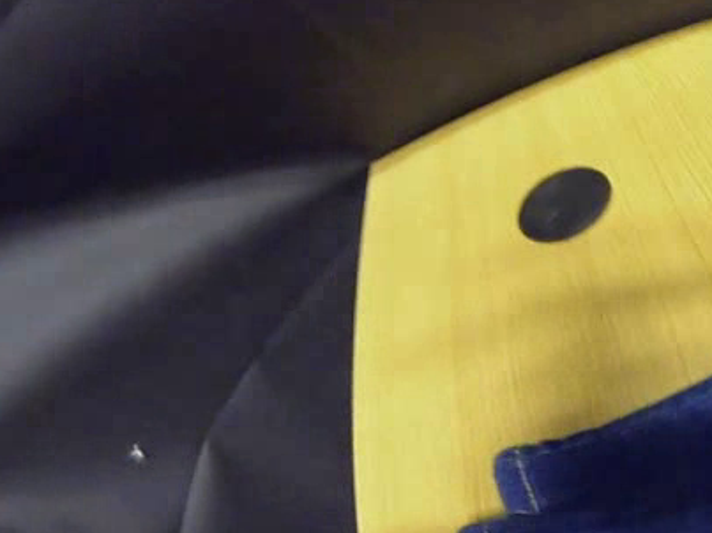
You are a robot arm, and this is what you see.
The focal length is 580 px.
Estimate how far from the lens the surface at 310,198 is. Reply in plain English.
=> Maybe 414 mm.
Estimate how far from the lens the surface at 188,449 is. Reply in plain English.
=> Maybe 472 mm.
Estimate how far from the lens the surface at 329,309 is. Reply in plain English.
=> Maybe 446 mm.
